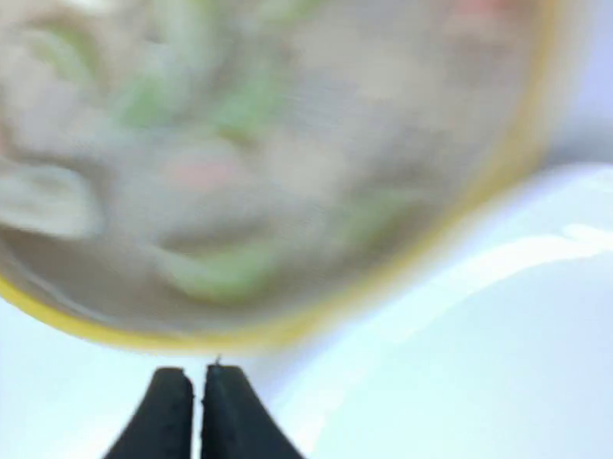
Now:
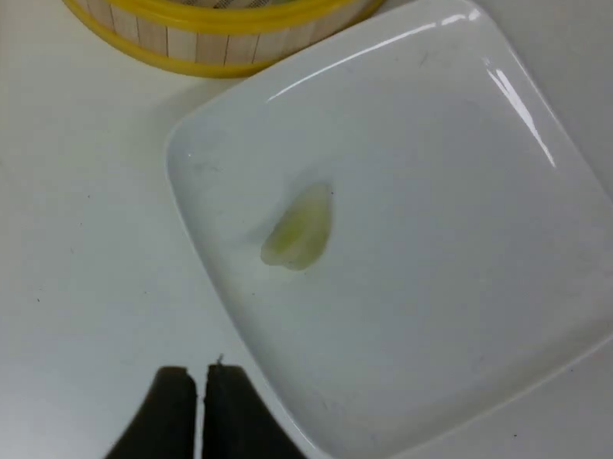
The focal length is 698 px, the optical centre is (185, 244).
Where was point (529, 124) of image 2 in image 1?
out of view
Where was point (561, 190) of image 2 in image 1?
out of view
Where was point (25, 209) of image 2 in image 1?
out of view
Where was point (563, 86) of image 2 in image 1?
out of view
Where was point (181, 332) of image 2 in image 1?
out of view
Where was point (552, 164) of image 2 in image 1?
out of view
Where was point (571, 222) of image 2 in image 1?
out of view
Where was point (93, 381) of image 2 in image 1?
out of view
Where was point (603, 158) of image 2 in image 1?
out of view
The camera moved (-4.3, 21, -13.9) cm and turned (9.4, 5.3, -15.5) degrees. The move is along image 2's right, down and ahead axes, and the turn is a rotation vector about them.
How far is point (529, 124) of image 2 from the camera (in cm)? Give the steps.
Same point in image 1: out of view, so can't triangulate
Depth ≈ 44.5 cm
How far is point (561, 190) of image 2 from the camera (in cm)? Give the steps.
Same point in image 1: out of view, so can't triangulate
Depth ≈ 43.8 cm
